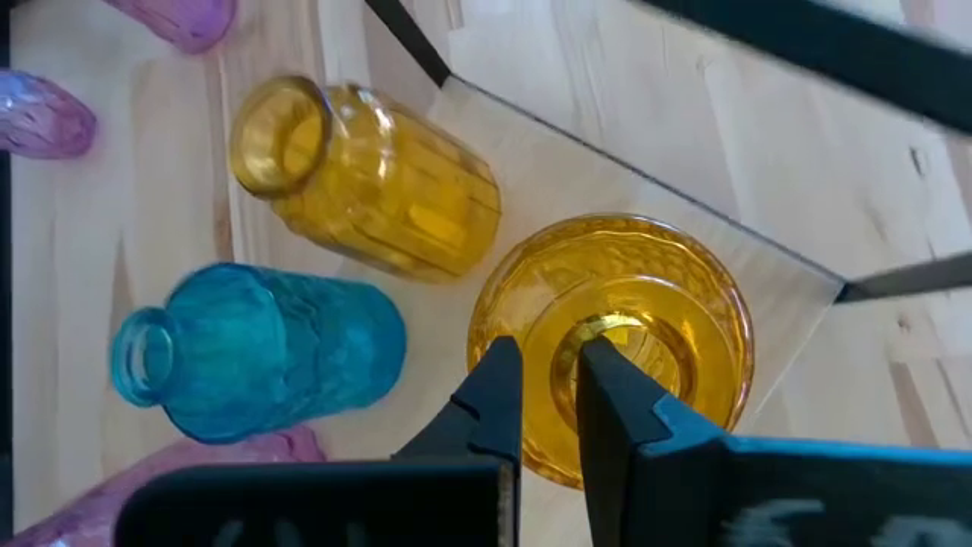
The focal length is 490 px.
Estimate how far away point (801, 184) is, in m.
0.234
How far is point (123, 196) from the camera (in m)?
0.373
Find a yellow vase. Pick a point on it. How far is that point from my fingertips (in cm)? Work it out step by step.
Where the fingertips would meet: pixel (542, 357), depth: about 10.9 cm
Yellow vase: pixel (375, 187), depth: about 15.3 cm
Forward = object depth - fingertip depth = 15.3 - 10.9 = 4.4 cm
Right of the fingertips: about -4.8 cm
Down from the fingertips: about -4.5 cm
Straight-line distance = sqrt(forward^2 + right^2 + down^2) = sqrt(4.4^2 + (-4.8)^2 + (-4.5)^2) = 7.9 cm
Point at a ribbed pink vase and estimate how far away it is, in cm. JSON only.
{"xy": [187, 31], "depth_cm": 34.3}
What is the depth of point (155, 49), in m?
0.379
